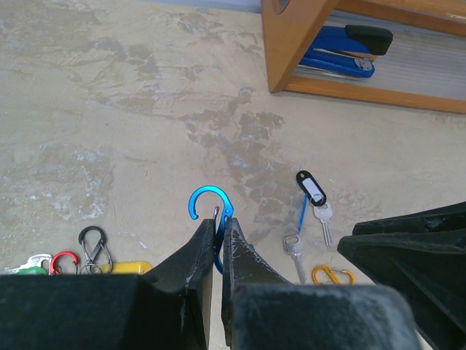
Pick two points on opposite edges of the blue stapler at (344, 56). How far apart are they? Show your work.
Real size: about 6.4 cm
Endpoints: (341, 74), (351, 25)
Size in pixels = sqrt((351 - 341)^2 + (74 - 25)^2) = 50 px
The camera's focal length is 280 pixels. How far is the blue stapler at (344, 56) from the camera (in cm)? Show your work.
Distance = focal length * real size / size in pixels = 280 * 6.4 / 50 = 35.8 cm
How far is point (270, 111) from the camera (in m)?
0.370
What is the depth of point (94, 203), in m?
0.281
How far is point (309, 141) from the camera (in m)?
0.368
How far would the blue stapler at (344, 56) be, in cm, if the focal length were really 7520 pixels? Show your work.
Distance = focal length * real size / size in pixels = 7520 * 6.4 / 50 = 962.6 cm
